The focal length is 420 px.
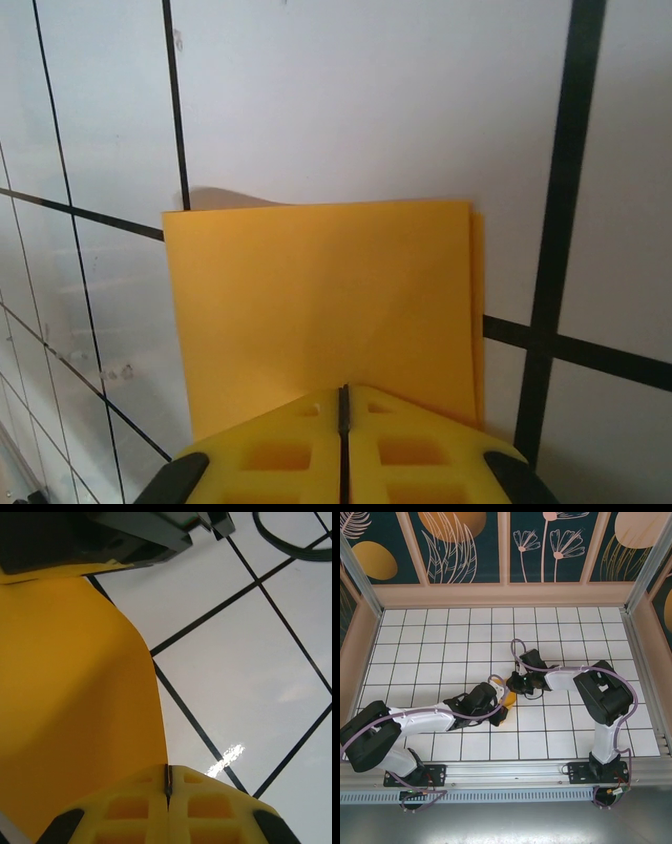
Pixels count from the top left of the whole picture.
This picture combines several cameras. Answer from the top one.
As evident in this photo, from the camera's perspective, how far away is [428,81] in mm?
67

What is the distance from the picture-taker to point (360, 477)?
0.057 meters

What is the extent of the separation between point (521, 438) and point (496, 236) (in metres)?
0.035

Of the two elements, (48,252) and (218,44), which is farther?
(48,252)

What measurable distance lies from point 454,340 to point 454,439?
1.6 centimetres

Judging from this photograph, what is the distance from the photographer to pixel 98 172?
0.524 feet

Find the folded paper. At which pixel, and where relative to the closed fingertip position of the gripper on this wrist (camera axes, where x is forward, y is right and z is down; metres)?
(320, 305), offset (0.000, -0.005, -0.024)

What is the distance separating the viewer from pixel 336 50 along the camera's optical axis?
77mm

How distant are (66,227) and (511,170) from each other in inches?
8.08

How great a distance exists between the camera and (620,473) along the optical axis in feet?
0.200

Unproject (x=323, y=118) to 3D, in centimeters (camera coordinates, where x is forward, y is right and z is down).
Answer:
(8.3, -0.3, -2.8)

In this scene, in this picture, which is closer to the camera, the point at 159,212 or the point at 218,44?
the point at 218,44

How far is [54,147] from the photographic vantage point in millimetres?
184

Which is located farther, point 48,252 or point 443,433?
point 48,252

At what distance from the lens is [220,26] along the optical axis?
9.6 cm

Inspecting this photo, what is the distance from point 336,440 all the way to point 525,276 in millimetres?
40

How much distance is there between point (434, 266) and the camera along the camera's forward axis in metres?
0.073

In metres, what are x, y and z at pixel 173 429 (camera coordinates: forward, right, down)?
(0.165, -0.065, 0.069)
